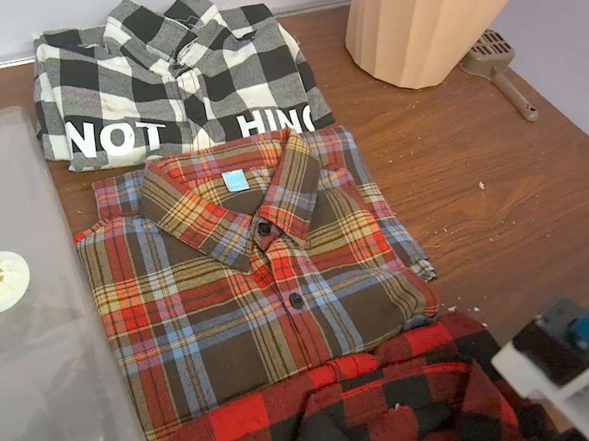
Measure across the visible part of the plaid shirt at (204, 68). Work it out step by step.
True size: about 29.4 cm
Edge pixels: (35, 101), (299, 50)
Size in pixels = sqrt((299 - 35)^2 + (101 - 50)^2) = 269 px
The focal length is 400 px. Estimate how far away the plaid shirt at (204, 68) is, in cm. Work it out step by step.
Depth = focal length * true size / size in pixels = 400 * 29.4 / 269 = 43.7 cm
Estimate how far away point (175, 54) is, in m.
0.46
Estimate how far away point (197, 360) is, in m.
0.31
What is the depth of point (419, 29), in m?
0.47
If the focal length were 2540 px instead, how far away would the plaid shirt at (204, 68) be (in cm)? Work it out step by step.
Depth = focal length * true size / size in pixels = 2540 * 29.4 / 269 = 277.6 cm
